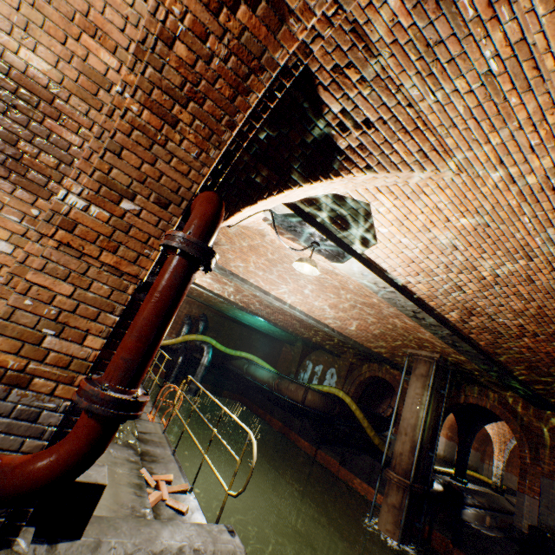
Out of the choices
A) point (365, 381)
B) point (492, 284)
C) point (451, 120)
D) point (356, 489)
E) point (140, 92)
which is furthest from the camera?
point (365, 381)

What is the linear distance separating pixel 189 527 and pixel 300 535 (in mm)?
13531

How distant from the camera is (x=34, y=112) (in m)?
2.35

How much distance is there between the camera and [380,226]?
4000mm

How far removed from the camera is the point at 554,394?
8.17 metres

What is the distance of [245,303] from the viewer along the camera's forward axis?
1397 cm

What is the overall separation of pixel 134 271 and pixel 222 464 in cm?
2074

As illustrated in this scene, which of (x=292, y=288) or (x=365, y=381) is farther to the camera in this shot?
(x=365, y=381)

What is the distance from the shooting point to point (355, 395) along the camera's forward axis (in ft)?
56.7

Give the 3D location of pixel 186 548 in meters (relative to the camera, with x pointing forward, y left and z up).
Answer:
(2.82, 0.93, -2.76)

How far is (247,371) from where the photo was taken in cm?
1983

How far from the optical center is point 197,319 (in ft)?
75.1

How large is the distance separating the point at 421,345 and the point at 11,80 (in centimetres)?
1112

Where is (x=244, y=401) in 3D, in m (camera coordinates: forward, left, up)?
(21.81, 2.62, -9.78)

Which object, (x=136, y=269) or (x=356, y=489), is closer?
(x=136, y=269)

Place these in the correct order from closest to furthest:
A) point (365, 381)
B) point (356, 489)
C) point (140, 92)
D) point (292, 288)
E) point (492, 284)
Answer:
1. point (140, 92)
2. point (492, 284)
3. point (292, 288)
4. point (356, 489)
5. point (365, 381)

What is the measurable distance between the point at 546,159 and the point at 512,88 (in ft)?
2.69

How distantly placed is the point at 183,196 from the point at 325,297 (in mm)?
6936

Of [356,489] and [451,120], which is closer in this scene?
[451,120]

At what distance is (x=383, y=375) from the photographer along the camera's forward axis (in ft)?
52.7

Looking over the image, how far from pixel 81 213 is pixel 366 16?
2.56 m

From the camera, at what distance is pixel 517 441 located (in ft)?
34.5

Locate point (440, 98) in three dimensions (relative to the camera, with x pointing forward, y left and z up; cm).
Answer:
(236, -138, 152)
